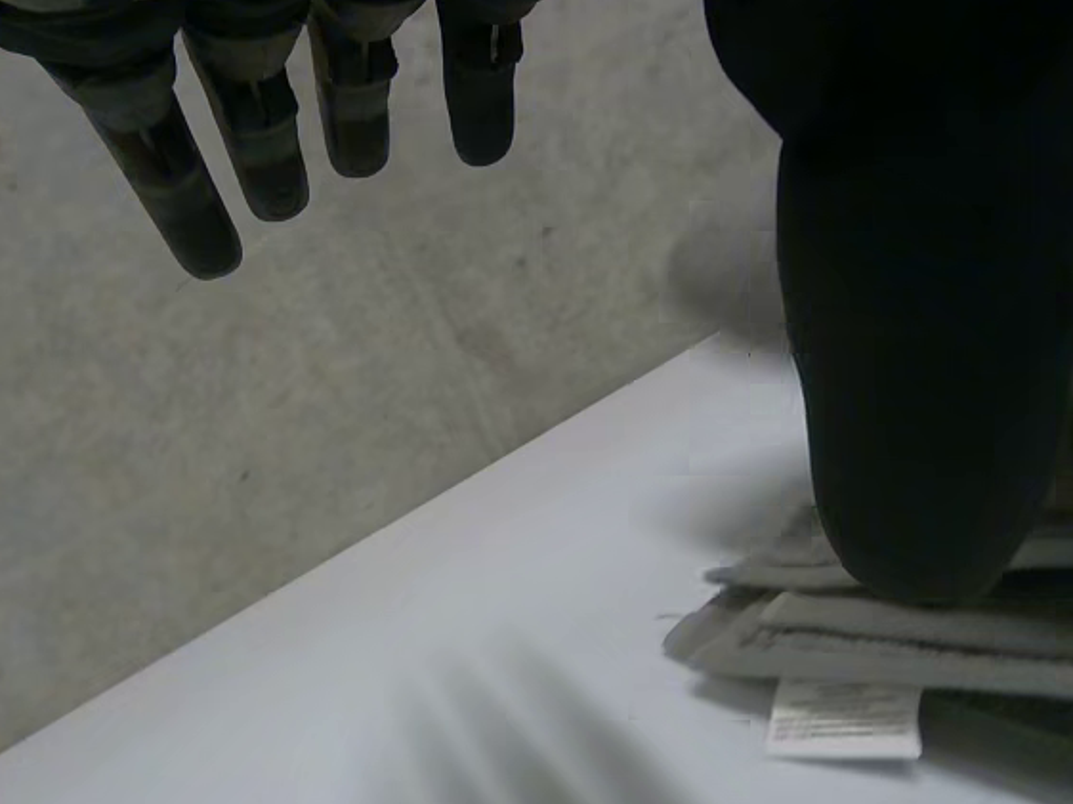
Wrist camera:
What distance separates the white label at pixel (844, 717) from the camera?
Approx. 21.2 cm
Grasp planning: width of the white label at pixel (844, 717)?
Approx. 2.2 cm
